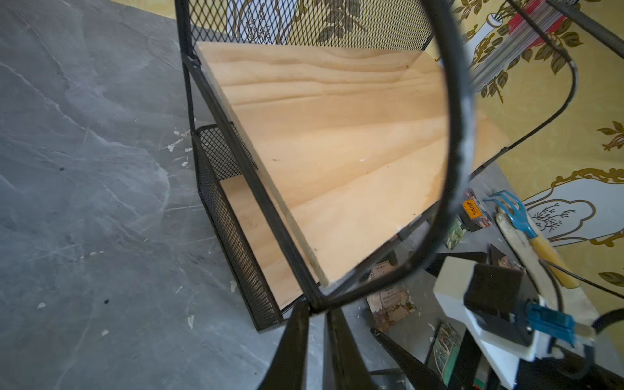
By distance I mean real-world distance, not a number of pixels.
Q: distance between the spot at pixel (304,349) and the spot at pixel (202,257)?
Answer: 193 millimeters
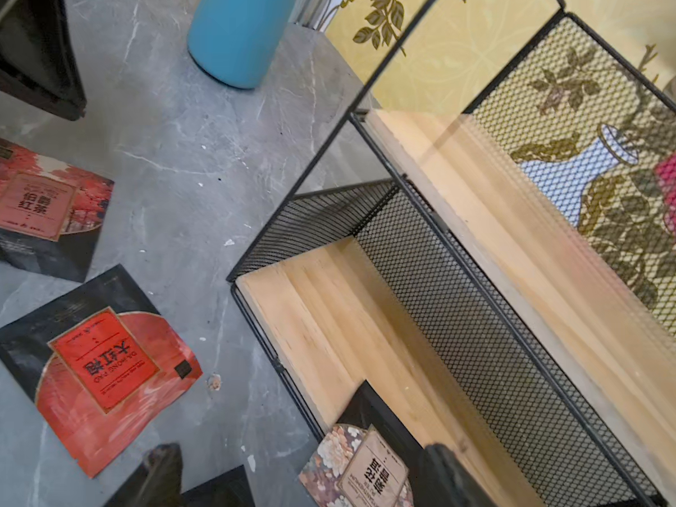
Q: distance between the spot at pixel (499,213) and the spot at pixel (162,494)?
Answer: 194 millimeters
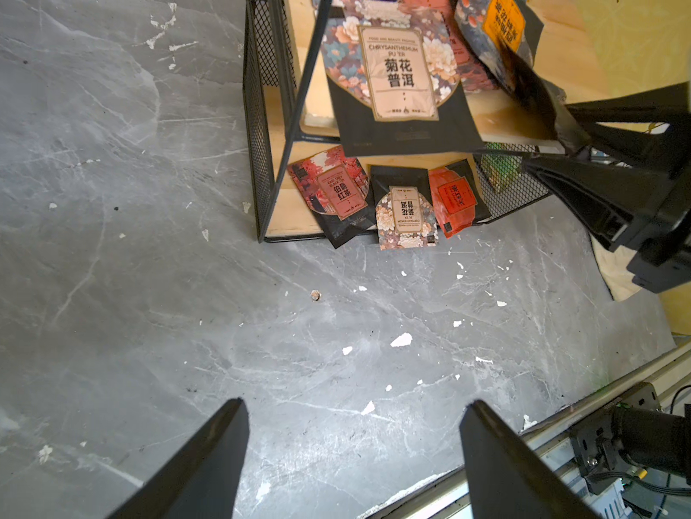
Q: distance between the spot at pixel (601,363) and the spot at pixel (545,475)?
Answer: 496 millimeters
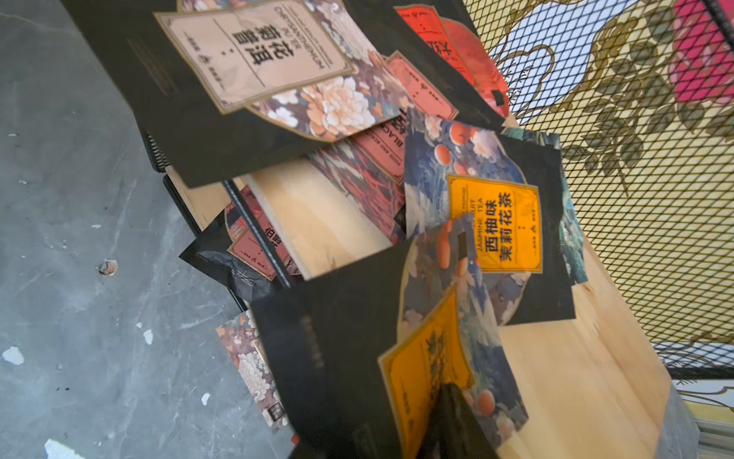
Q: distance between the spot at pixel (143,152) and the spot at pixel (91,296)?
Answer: 103 millimeters
